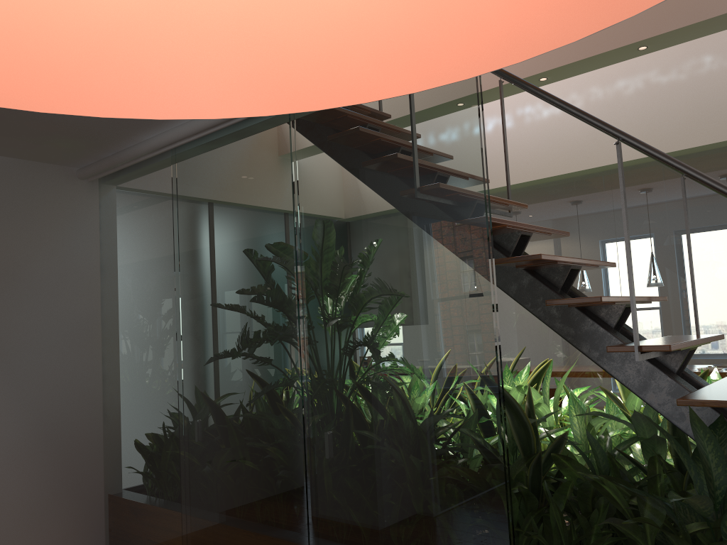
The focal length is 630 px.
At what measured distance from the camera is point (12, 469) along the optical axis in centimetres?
339

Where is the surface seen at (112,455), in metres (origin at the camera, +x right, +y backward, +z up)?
(-1.47, -3.70, -1.07)

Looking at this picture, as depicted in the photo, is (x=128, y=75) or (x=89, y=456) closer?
(x=128, y=75)

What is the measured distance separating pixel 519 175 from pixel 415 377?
2710 mm

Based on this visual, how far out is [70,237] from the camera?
3.75 metres

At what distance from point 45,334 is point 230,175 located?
5.08 feet

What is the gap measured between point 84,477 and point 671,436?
320cm

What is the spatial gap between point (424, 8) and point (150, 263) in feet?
11.3

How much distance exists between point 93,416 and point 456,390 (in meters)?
2.55

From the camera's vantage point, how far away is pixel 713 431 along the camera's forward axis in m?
2.01

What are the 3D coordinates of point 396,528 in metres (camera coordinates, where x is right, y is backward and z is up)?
(0.12, -2.29, -0.93)

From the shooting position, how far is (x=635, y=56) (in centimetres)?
350

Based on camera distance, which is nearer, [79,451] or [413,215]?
[413,215]

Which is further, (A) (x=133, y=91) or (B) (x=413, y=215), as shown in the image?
(B) (x=413, y=215)

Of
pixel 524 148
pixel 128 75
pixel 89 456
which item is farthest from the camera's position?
pixel 524 148

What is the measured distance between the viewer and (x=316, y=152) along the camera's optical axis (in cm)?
262

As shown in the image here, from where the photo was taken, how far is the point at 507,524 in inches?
79.1

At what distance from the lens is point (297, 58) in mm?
279

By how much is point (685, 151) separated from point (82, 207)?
3.72 m

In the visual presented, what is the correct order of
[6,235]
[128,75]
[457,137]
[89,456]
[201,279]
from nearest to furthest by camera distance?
[128,75], [457,137], [201,279], [6,235], [89,456]

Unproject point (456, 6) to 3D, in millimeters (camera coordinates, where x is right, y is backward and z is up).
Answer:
(39, -262, 111)

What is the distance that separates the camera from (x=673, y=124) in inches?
153

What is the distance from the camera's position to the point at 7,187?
3509mm
